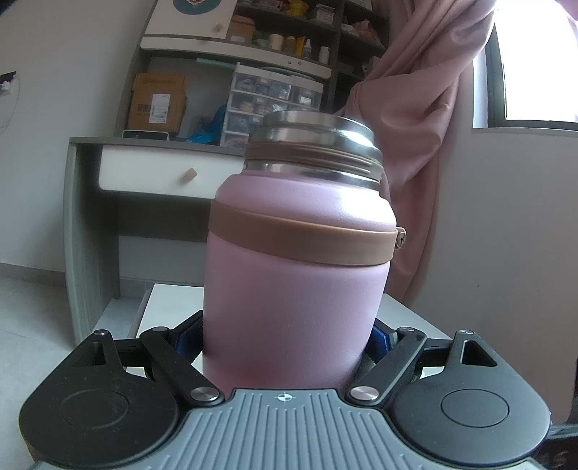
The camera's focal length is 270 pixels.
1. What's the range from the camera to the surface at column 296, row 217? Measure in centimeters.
7.8 centimeters.
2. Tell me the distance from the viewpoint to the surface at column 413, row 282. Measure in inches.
37.0 inches.
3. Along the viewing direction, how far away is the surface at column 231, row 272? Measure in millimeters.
88 millimeters.
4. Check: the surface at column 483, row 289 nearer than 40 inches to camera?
Yep.
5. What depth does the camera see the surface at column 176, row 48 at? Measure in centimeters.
84.8 centimeters.
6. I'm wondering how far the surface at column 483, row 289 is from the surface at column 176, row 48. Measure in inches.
58.4 inches.
